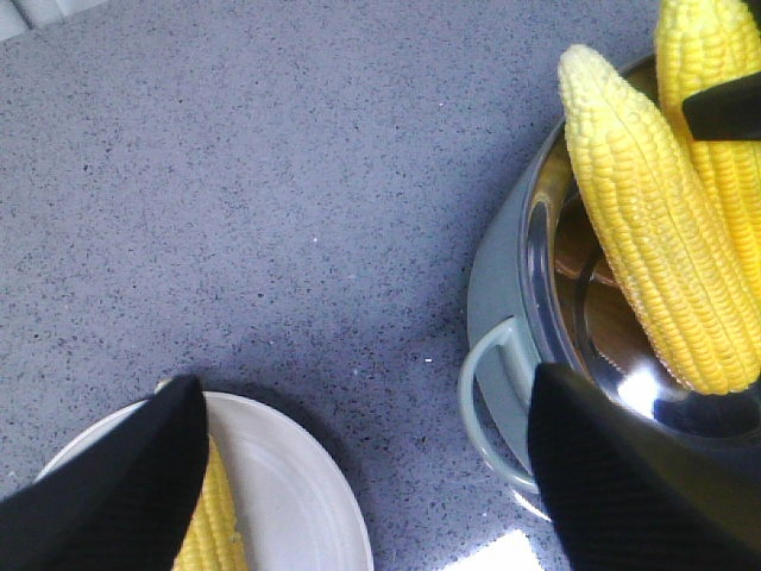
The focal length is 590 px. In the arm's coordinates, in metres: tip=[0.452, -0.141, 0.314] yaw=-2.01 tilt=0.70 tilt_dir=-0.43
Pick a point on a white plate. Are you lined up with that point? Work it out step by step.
White plate: at (300, 518)
Where the gripper would land if lowered straight down: (360, 442)
Error right in the picture ≈ -0.034 m
Error up in the picture ≈ -0.040 m
Picture right, in the arm's axes = (cos(yaw), sin(yaw)) = (cos(-2.01), sin(-2.01)) = (-0.425, -0.905)
Picture up, in the arm's axes = (-sin(yaw), cos(yaw)) = (0.905, -0.425)
Move = error right × picture right + error up × picture up = -0.034 × (-0.425, -0.905) + (-0.040) × (0.905, -0.425) = (-0.022, 0.048) m
Target = tip + move = (0.452, -0.141) + (-0.022, 0.048) = (0.430, -0.093) m
Length of the move = √((-0.022)² + 0.048²) = 0.053 m
Lined up (within 0.02 m)? 0.053 ≥ 0.02, so no
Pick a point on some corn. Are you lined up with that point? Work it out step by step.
Corn: at (672, 261)
Where the gripper would land if lowered straight down: (360, 442)
Error right in the picture ≈ 0.134 m
Error up in the picture ≈ 0.072 m
Picture right, in the arm's axes = (cos(yaw), sin(yaw)) = (cos(-2.01), sin(-2.01)) = (-0.425, -0.905)
Picture up, in the arm's axes = (-sin(yaw), cos(yaw)) = (0.905, -0.425)
Move = error right × picture right + error up × picture up = 0.134 × (-0.425, -0.905) + 0.072 × (0.905, -0.425) = (0.008, -0.152) m
Target = tip + move = (0.452, -0.141) + (0.008, -0.152) = (0.460, -0.293) m
Length of the move = √(0.008² + (-0.152)²) = 0.152 m
Lined up (within 0.02 m)? 0.152 ≥ 0.02, so no
